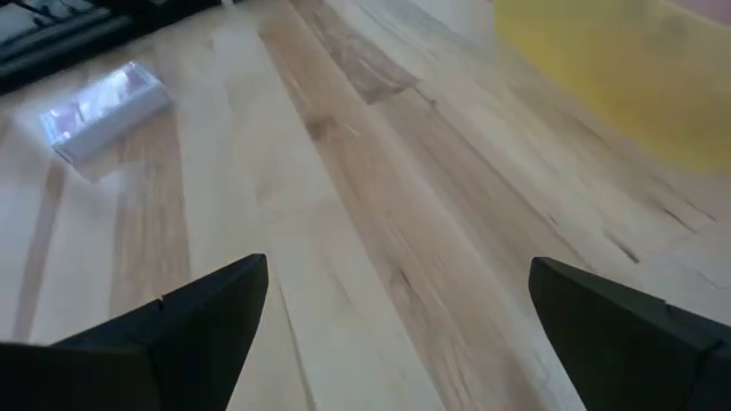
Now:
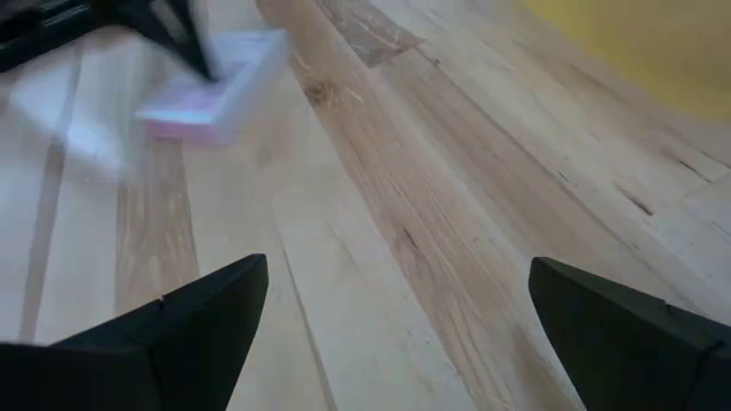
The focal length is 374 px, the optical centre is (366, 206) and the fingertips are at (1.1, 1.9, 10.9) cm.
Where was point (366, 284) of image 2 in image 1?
[359, 321]
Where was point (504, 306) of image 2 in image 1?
[496, 349]
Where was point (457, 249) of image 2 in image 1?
[451, 290]
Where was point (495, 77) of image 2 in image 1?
[490, 120]
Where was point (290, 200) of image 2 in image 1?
[287, 232]
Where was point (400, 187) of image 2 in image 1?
[397, 226]
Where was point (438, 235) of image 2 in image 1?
[432, 276]
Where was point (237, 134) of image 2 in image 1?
[237, 164]
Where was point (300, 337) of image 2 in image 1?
[290, 359]
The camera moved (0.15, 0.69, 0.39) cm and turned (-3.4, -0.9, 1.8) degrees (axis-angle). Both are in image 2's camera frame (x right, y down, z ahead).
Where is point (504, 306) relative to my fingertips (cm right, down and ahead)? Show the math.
In image 1: (496, 349)
Lens distortion: small
Corrected for the turn = (496, 349) rotated by (3.4, 0.9, -1.8) degrees = (504, 321)
Shift in y = 321 - 306 = 15 px
Pixels from centre = 321 - 206 = 115 px
Depth = (focal length × move down - pixels from centre × move ahead) / shift = (374 × 0.69 - 115 × 0.39) / 15 = (258.06 - 44.85) / 15 = 213.21 / 15 = 14.2 cm
Right of the camera = (x - centre x) × depth / focal length = (504 - 366) × 14.2 / 374 = 5.2 cm
Down from the camera = (y - centre y) × depth / focal length = (306 - 206) × 14.2 / 374 = 3.8 cm
From the fingertips = (right, down, depth) - fingertips = (5.2, 3.8, 14.2) - (1.1, 1.9, 10.9) = (4.1, 1.9, 3.3) cm
If I closed now, would that point be between the fingertips? no
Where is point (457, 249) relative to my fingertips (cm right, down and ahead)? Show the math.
In image 1: (451, 290)
Lens distortion: small
Corrected for the turn = (451, 290) rotated by (3.4, 0.9, -1.8) degrees = (458, 264)
Shift in y = 264 - 249 = 15 px
Pixels from centre = 264 - 206 = 58 px
Depth = (focal length × move down - pixels from centre × move ahead) / shift = (374 × 0.69 - 58 × 0.39) / 15 = (258.06 - 22.62) / 15 = 235.44 / 15 = 15.7 cm
Right of the camera = (x - centre x) × depth / focal length = (457 - 366) × 15.7 / 374 = 3.8 cm
Down from the camera = (y - centre y) × depth / focal length = (249 - 206) × 15.7 / 374 = 1.8 cm
From the fingertips = (right, down, depth) - fingertips = (3.8, 1.8, 15.7) - (1.1, 1.9, 10.9) = (2.7, -0.1, 4.8) cm
If I closed now, would that point be between the fingertips? no
